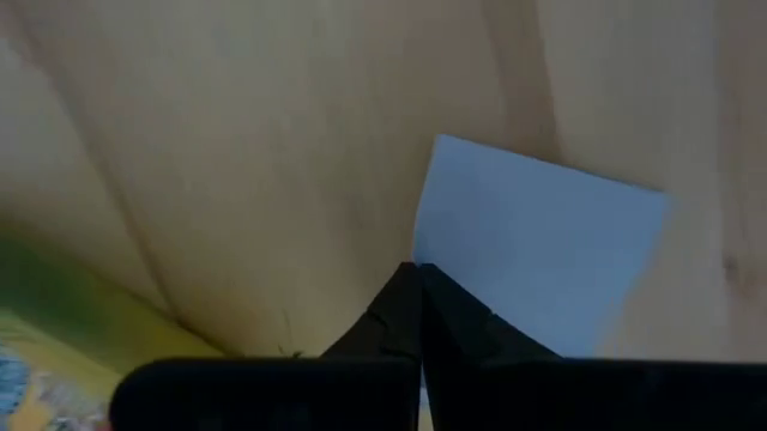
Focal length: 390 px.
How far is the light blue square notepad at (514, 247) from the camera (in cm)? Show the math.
True size ≈ 7.3 cm
Edges: (417, 221), (636, 280)
Apparent size = √((636 − 417)² + (280 − 221)²) = 227 px
Distance = focal length × true size / apparent size = 390 × 7.3 / 227 = 12.5 cm
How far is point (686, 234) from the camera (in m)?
0.121
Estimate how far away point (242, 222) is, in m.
0.118
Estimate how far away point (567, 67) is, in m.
0.107
